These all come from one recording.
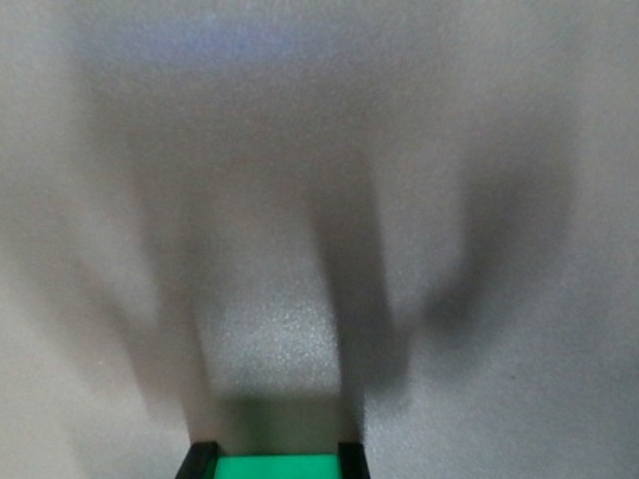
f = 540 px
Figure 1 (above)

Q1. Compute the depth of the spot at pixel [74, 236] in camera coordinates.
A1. 12.9 cm

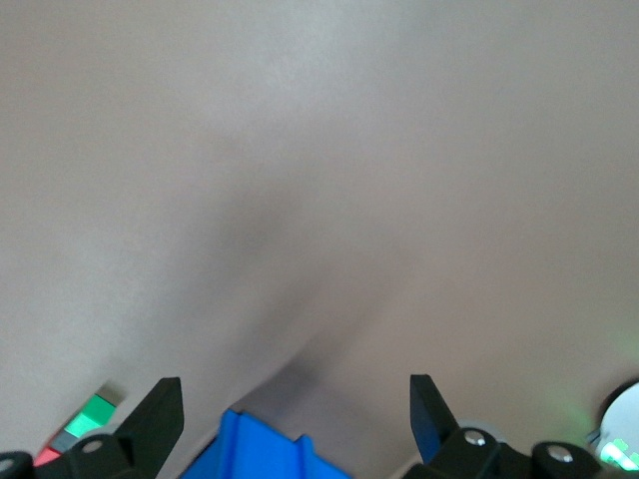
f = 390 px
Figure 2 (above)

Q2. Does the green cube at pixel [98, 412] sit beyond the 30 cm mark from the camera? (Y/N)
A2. Y

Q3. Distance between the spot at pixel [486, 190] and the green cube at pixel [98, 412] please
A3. 58.0 cm

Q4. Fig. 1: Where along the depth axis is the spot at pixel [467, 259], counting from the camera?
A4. 13.4 cm

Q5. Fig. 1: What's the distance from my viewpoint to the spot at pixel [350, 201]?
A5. 12.7 cm

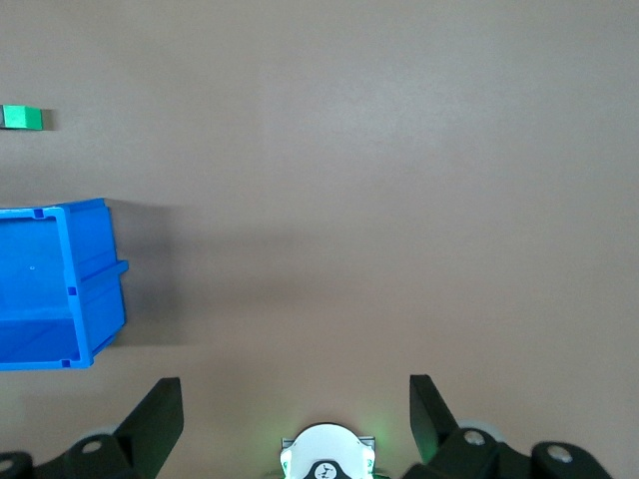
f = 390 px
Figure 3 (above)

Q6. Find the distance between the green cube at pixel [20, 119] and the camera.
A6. 62.4 cm

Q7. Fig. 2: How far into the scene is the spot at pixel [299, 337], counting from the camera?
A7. 52.4 cm

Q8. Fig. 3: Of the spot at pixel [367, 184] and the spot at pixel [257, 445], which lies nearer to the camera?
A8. the spot at pixel [367, 184]

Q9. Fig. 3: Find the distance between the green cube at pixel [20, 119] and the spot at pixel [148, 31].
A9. 25.3 cm

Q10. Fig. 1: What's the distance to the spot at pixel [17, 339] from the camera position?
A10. 13.8 cm

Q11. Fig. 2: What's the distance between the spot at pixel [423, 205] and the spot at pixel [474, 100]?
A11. 13.3 cm

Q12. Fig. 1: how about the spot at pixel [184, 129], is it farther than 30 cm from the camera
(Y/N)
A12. N

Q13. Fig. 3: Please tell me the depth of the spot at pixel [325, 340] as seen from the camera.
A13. 74.0 cm

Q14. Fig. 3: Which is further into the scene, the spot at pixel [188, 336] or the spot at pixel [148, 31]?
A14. the spot at pixel [188, 336]

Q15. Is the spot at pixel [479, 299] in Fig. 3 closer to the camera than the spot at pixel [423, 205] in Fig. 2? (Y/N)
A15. N

